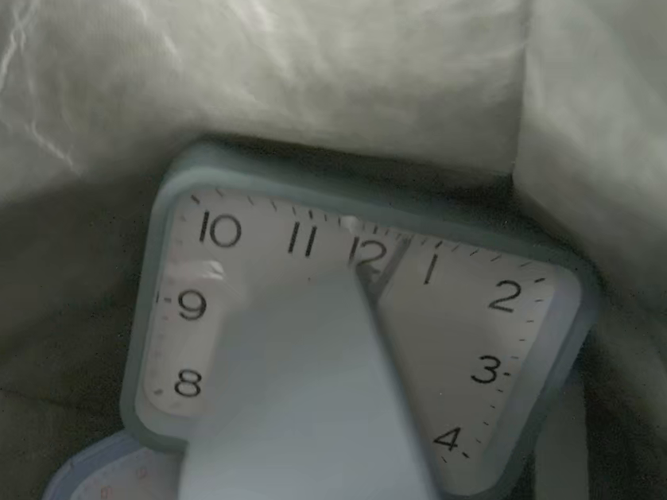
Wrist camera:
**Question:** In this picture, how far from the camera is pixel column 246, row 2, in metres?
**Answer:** Maybe 0.088 metres.

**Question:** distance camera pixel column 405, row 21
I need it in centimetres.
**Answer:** Pixel column 405, row 21 sits about 9.1 centimetres away.

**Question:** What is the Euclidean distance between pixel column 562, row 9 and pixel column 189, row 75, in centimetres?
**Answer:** 5.9 centimetres

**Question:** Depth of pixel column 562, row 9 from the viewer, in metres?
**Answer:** The camera is 0.086 metres from pixel column 562, row 9.

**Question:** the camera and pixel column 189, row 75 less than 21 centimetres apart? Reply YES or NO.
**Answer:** YES.

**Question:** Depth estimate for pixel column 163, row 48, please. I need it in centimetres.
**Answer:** The camera is 9.4 centimetres from pixel column 163, row 48.

